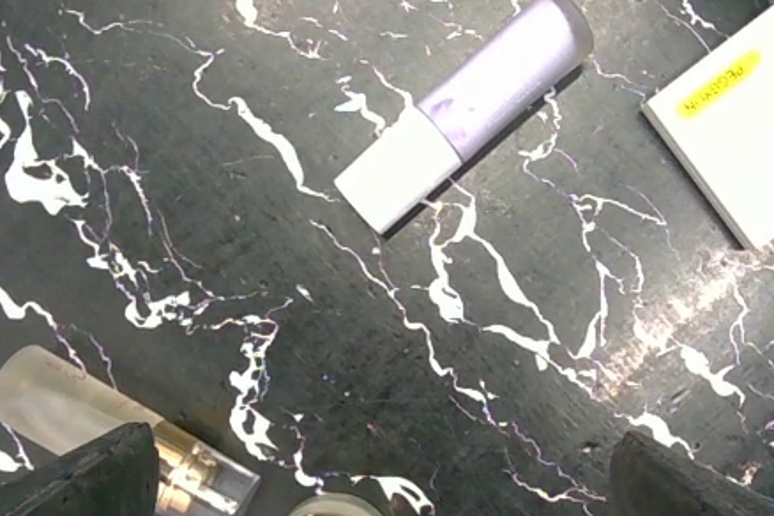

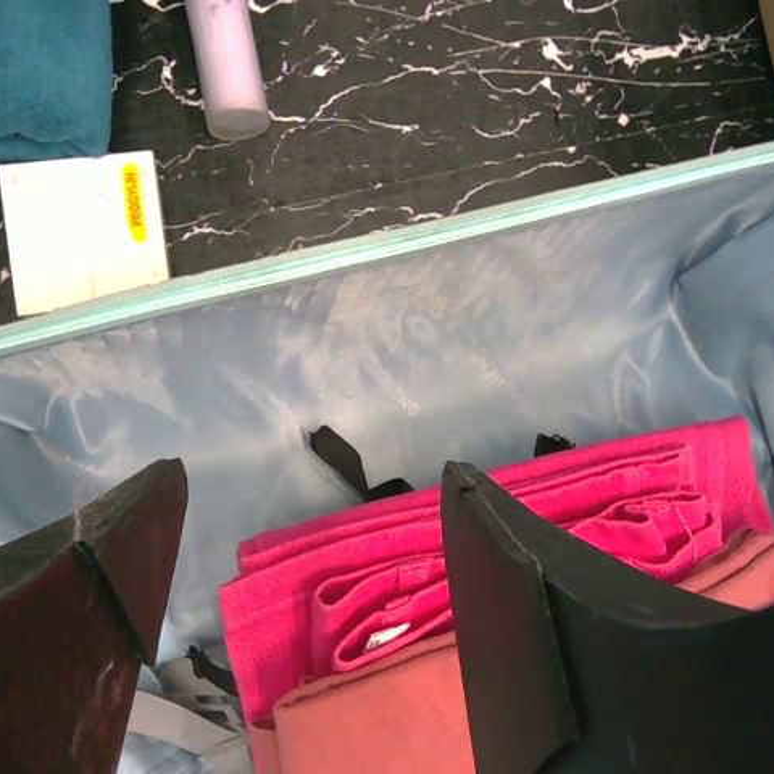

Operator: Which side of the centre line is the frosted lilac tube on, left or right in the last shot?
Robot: left
